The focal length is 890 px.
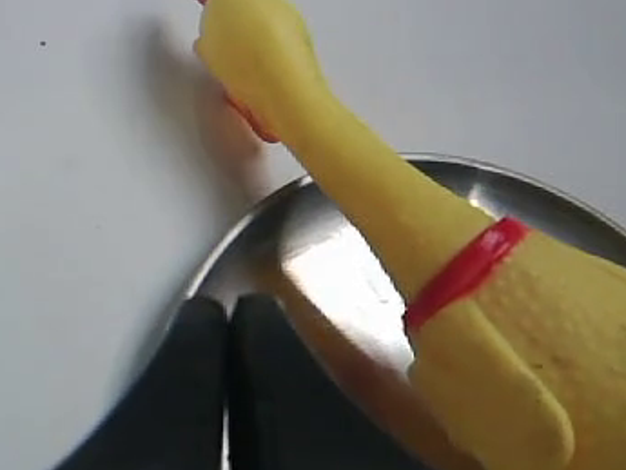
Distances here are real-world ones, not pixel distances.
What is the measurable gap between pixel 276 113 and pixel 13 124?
0.343 feet

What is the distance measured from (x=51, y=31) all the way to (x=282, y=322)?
27.7 centimetres

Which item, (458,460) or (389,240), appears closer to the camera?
(389,240)

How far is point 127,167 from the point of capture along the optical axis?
0.335 m

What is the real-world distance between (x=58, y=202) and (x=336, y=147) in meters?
0.109

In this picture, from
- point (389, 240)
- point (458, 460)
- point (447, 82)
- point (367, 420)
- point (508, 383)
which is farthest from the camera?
point (447, 82)

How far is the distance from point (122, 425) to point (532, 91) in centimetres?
38.0

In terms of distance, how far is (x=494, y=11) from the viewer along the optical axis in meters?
0.449

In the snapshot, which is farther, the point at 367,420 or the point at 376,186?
the point at 376,186

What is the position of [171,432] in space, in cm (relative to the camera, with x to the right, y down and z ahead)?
(-1.3, 1.8, 8.2)

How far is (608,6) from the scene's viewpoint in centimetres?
48.2

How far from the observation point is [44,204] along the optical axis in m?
0.317

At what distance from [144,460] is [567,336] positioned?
163mm

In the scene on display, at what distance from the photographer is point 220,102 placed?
0.364m

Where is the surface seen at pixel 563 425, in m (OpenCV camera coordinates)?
(0.056, 0.043, 0.217)

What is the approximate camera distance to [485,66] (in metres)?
0.429

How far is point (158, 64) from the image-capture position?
0.361 meters

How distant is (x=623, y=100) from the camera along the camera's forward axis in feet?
1.489

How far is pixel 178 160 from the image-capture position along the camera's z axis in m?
0.345

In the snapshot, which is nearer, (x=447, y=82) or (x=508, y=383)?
(x=508, y=383)

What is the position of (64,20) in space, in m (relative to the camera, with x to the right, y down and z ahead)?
(-0.101, -0.087, 0.353)

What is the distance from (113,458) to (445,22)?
384 millimetres

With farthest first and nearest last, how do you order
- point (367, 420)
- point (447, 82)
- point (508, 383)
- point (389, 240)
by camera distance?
point (447, 82), point (389, 240), point (508, 383), point (367, 420)
